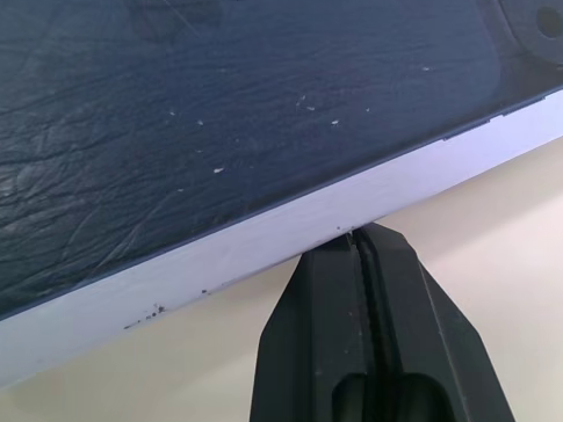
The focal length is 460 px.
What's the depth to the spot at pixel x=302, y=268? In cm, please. 8.0
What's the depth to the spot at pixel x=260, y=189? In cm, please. 8.1
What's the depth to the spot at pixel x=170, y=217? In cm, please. 7.8
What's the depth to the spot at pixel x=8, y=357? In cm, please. 7.0
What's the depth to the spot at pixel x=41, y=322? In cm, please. 7.0
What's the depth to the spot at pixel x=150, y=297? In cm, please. 7.4
